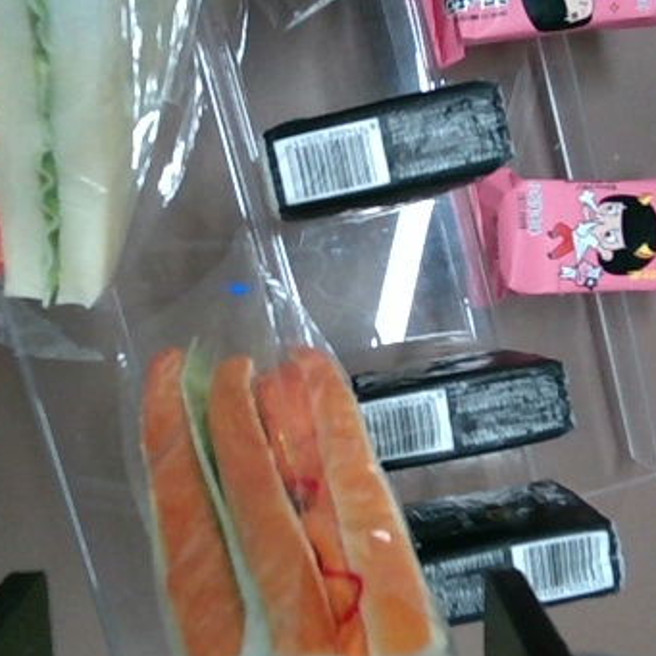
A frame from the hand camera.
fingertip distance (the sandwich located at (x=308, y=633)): 41 millimetres
